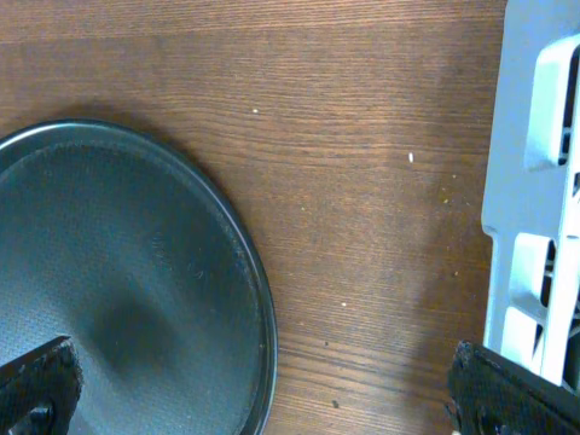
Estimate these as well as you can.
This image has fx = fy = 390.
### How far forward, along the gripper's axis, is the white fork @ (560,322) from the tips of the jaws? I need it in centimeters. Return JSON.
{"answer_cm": 6.3}

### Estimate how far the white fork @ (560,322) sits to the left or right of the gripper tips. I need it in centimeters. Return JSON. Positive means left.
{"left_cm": -12.8}

